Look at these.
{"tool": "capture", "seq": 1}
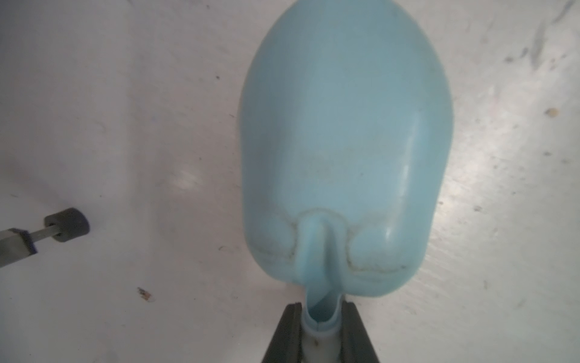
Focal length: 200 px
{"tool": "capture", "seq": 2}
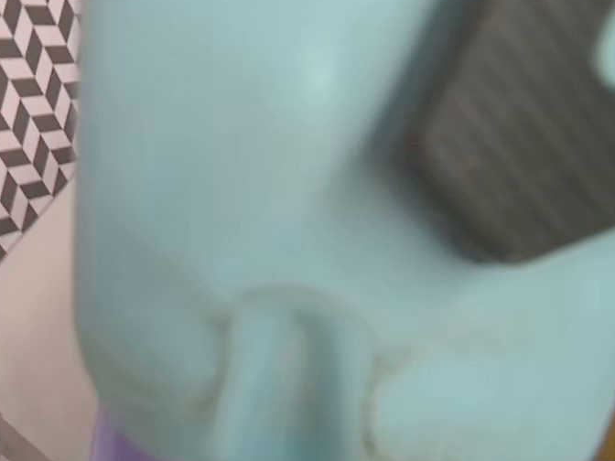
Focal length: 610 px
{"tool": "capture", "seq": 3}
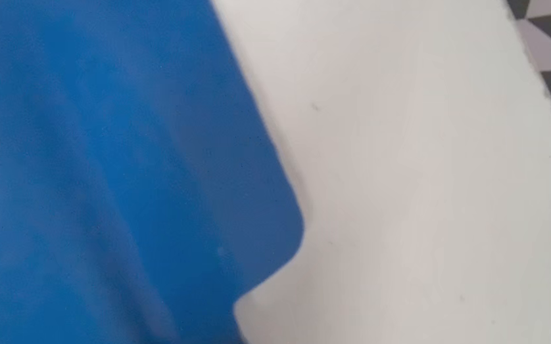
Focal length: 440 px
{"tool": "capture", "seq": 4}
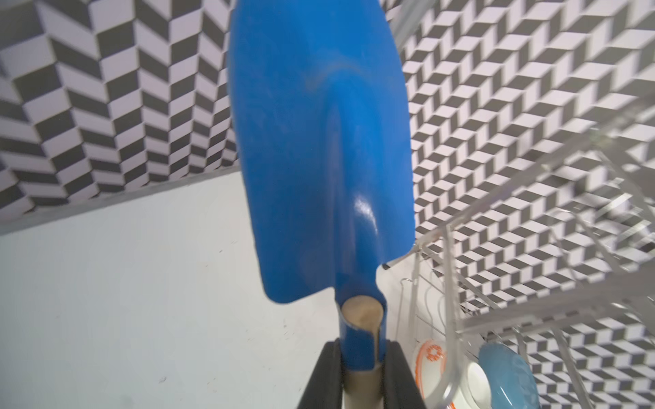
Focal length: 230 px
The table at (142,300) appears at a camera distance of 9 inches.
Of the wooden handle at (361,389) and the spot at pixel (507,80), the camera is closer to the wooden handle at (361,389).
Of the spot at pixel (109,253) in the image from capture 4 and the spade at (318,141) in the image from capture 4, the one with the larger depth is the spot at pixel (109,253) in the image from capture 4.
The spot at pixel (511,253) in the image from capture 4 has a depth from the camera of 17 inches.
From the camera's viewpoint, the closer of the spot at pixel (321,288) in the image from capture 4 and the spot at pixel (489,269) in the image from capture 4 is the spot at pixel (321,288) in the image from capture 4.
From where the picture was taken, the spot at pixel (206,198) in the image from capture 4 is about 13 inches away.
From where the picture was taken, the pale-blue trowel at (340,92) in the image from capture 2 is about 2 inches away.
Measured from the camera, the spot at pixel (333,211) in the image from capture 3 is 4 inches away.
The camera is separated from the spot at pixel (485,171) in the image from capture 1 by 3 inches.
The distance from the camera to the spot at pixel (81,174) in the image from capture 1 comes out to 4 inches.
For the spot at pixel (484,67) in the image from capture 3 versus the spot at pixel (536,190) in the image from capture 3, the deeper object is the spot at pixel (536,190) in the image from capture 3.
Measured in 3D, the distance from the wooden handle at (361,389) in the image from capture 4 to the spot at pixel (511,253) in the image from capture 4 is 19 inches.
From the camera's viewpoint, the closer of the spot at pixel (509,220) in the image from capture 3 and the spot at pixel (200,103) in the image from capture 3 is the spot at pixel (200,103) in the image from capture 3.
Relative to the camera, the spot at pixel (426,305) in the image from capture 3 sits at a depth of 5 inches.
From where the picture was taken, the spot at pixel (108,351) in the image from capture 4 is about 8 inches away.
